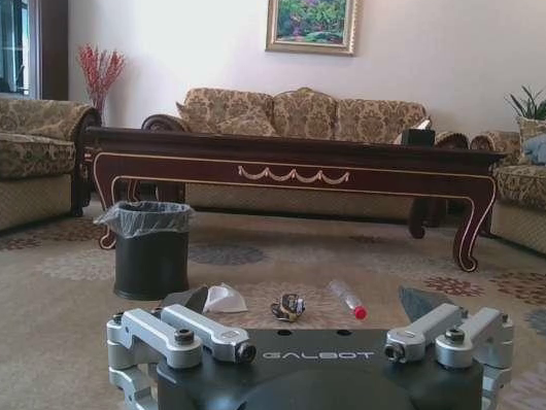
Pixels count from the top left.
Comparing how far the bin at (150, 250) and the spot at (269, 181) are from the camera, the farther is the spot at (269, 181).
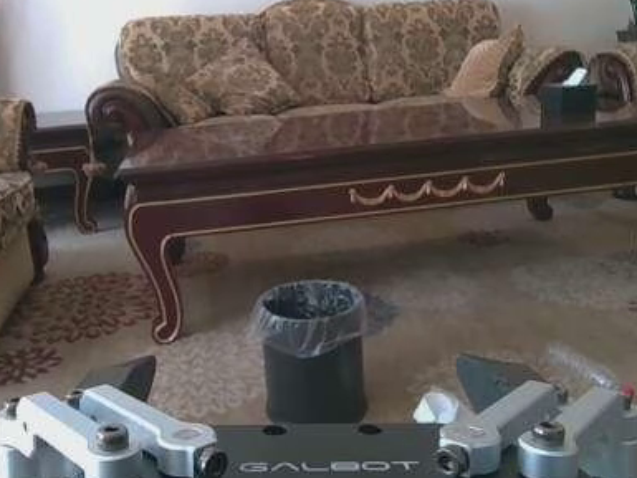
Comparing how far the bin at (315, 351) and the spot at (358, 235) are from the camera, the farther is the spot at (358, 235).
